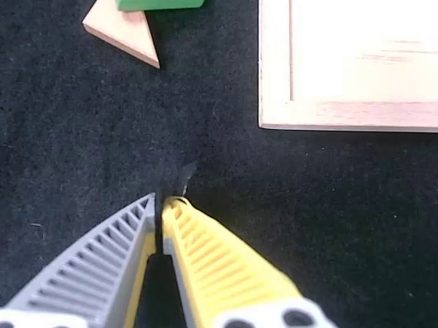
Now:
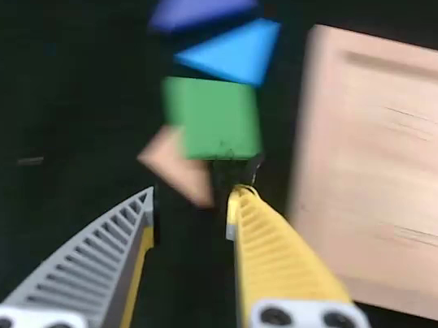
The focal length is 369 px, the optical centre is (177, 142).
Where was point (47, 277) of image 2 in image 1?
on the gripper
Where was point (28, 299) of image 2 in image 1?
on the gripper
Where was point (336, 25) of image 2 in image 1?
out of view
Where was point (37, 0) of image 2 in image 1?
out of view
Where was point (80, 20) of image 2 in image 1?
out of view
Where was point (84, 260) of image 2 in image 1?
on the gripper
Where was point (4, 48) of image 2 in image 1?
out of view
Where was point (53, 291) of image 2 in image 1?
on the gripper
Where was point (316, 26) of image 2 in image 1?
out of view
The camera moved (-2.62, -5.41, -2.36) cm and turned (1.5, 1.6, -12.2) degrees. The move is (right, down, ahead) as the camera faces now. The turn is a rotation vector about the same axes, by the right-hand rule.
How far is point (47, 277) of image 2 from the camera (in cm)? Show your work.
In image 1: it moves with the camera, so can't triangulate
Depth ≈ 8.9 cm
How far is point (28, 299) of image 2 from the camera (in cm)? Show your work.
In image 1: it moves with the camera, so can't triangulate
Depth ≈ 8.2 cm
